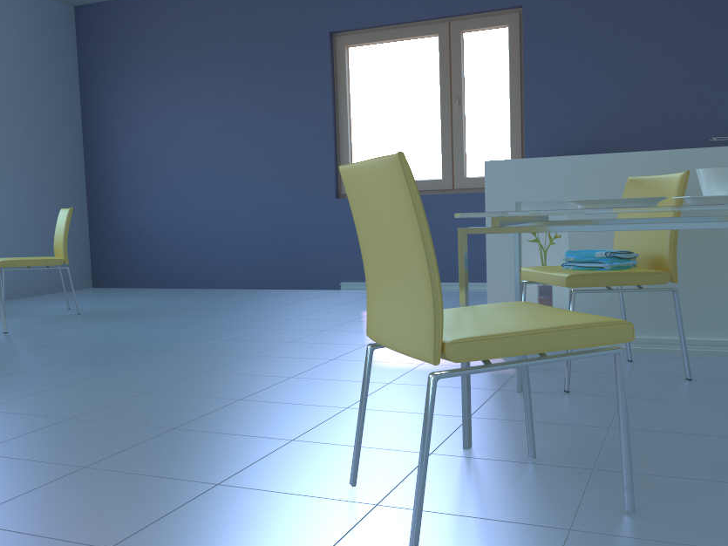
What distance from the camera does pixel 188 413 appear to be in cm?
238

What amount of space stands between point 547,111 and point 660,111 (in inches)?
28.4

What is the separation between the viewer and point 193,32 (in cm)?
638

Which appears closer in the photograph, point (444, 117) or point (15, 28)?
point (444, 117)

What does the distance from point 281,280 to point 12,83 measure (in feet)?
8.78

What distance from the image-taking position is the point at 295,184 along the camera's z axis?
20.1 ft

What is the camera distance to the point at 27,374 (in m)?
3.09

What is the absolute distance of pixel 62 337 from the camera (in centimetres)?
404

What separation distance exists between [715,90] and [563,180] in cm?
236

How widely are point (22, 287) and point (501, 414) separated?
517cm

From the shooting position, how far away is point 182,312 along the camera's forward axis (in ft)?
16.2

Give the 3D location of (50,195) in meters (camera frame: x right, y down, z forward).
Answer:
(-2.67, -0.66, 6.58)

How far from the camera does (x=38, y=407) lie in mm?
2524

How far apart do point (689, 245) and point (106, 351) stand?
2555 mm

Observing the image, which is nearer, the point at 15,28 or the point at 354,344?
the point at 354,344

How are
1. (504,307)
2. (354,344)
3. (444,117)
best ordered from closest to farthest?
(504,307), (354,344), (444,117)

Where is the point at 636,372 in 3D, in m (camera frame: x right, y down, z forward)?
(0.97, 0.35, 2.74)

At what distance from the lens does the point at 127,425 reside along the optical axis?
2272 mm

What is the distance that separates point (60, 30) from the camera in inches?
264

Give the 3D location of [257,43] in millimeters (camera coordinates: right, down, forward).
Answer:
(-845, -1825, 6157)

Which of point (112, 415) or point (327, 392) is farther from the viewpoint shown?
point (327, 392)

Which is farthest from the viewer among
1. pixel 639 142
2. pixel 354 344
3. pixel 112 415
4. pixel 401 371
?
pixel 639 142

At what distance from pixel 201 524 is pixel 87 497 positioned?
332 mm
